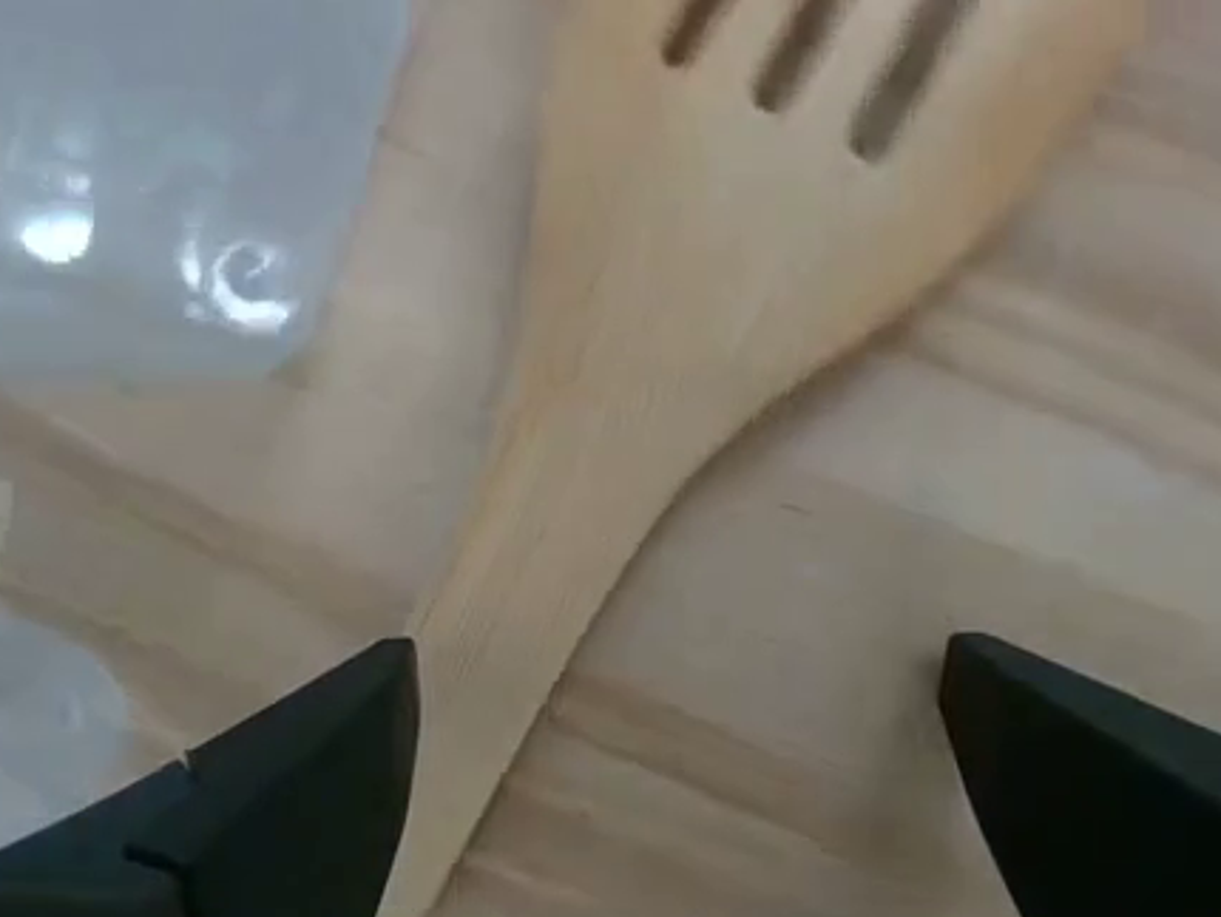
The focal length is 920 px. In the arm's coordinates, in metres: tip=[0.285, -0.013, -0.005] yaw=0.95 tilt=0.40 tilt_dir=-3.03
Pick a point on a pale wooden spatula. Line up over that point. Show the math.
Pale wooden spatula: at (799, 143)
Spot straight below the gripper: (705, 655)
Error right in the picture: about 0.011 m
Error up in the picture: about 0.061 m
Picture right, in the arm's axes = (cos(yaw), sin(yaw)) = (cos(0.95), sin(0.95)) = (0.582, 0.813)
Picture up, in the arm's axes = (-sin(yaw), cos(yaw)) = (-0.813, 0.582)
Move = error right * picture right + error up * picture up = 0.011 * (0.582, 0.813) + 0.061 * (-0.813, 0.582) = (-0.043, 0.044) m
Goal = tip + move = (0.285, -0.013) + (-0.043, 0.044) = (0.242, 0.031) m
Distance to move = sqrt((-0.043)^2 + 0.044^2) = 0.062 m
Lined up to begin with (within 0.02 m)? 0.062 >= 0.02, so no
